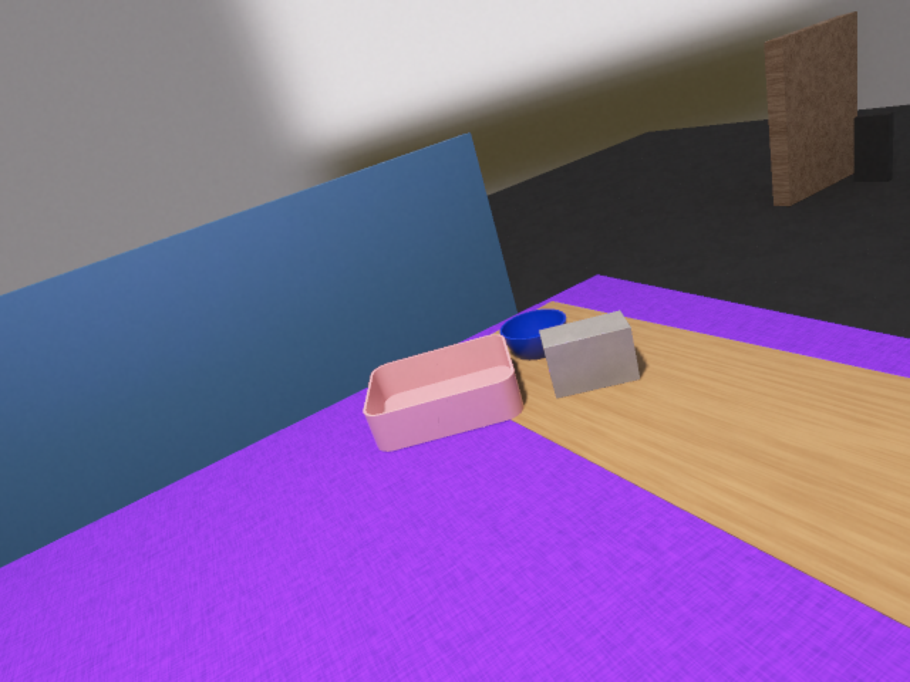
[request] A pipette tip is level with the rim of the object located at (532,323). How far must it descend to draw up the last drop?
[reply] 0.027 m
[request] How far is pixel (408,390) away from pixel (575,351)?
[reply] 0.212 m
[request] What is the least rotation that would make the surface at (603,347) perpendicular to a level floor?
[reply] 0 degrees
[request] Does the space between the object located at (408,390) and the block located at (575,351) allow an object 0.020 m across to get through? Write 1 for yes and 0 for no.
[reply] 1
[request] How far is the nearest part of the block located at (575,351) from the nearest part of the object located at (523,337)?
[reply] 0.039 m
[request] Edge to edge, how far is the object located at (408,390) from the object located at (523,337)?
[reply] 0.009 m
